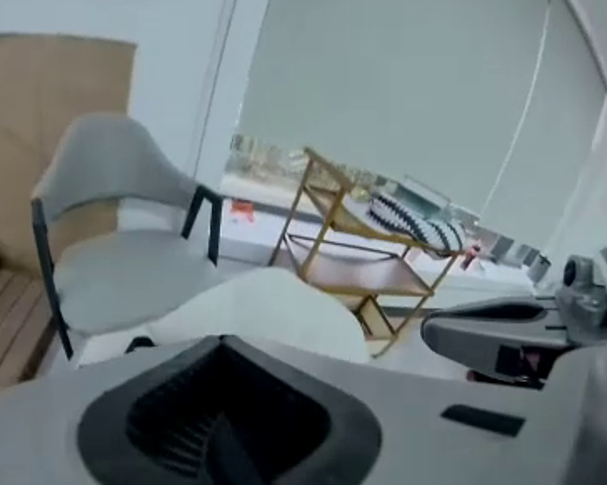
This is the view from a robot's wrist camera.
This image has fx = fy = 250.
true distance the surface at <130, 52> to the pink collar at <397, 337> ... Pink collar not visible.
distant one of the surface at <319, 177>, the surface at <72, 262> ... The surface at <319, 177>.
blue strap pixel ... Not found.
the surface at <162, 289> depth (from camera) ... 55.5 centimetres.
